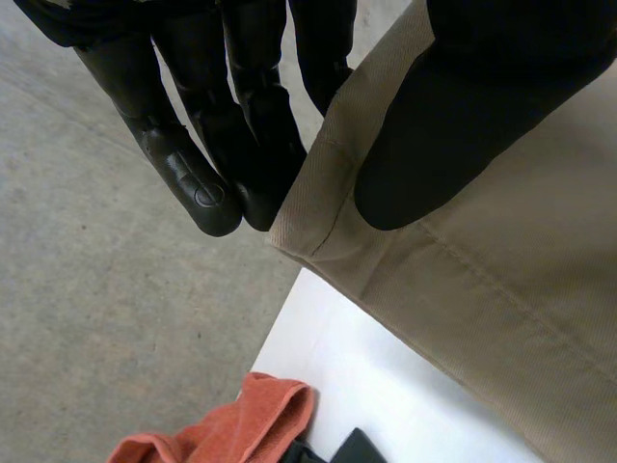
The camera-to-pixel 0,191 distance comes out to 49 centimeters.
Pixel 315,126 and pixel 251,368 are 42 centimeters apart.
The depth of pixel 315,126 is 65 centimeters.
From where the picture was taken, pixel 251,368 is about 61 centimeters away.
